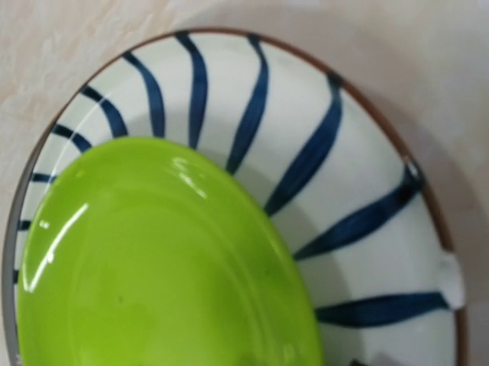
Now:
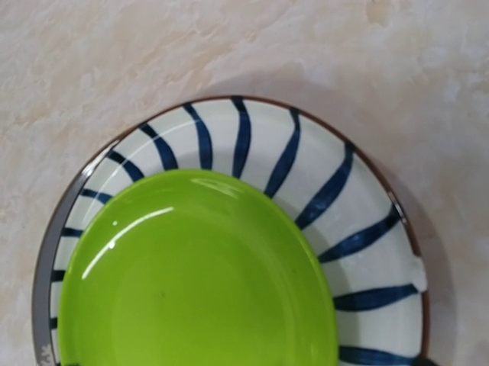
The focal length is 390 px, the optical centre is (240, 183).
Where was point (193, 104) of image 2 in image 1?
[134, 52]
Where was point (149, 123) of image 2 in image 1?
[90, 84]
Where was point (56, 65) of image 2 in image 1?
[20, 35]
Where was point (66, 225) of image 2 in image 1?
[21, 218]
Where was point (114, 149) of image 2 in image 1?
[57, 122]
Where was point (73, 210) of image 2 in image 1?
[26, 199]
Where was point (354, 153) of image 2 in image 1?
[342, 91]
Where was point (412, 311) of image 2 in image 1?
[440, 333]
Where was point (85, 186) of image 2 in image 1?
[35, 170]
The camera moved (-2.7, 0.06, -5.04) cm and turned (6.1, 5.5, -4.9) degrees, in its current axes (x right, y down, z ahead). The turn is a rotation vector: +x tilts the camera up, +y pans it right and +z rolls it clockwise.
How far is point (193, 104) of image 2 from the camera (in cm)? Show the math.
Same point in image 1: (134, 52)
Lens distortion: too large to triangulate
Estimated depth: about 19.4 cm
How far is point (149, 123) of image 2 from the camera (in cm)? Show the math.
Same point in image 1: (90, 84)
Lens distortion: too large to triangulate
Estimated depth: about 20.5 cm
